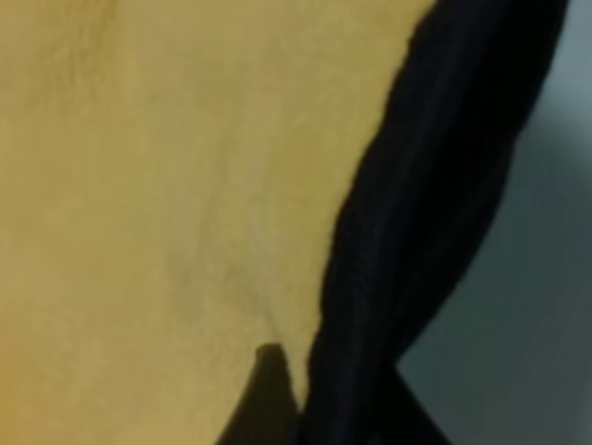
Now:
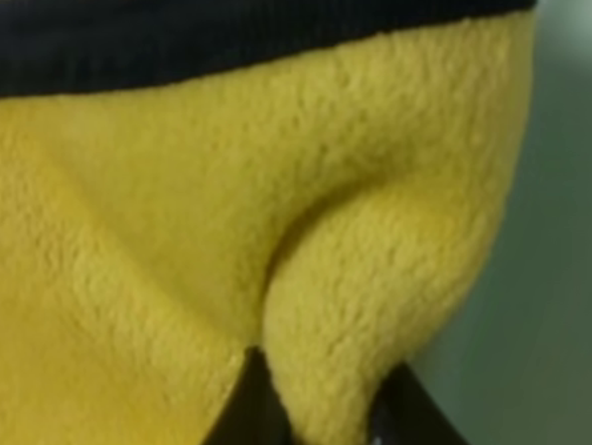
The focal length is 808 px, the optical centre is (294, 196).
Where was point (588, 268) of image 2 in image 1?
[553, 166]
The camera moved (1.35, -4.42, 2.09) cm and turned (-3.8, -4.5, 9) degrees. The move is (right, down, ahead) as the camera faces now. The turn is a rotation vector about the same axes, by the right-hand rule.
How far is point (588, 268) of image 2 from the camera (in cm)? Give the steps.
In image 1: (553, 166)
Lens distortion: small
Corrected for the turn = (553, 166) rotated by (3.8, 4.5, -9) degrees = (614, 64)
Disparity in y = 64 - 268 = -204 px
Pixels from centre = 64 - 196 = -132 px
Depth = (focal length · move down - pixels from centre · move ahead) / disparity = (808 · (-4.42) - (-132) · 2.09) / (-204) = (-3571.36 - (-275.88)) / (-204) = -3295.48 / (-204) = 16.2 cm
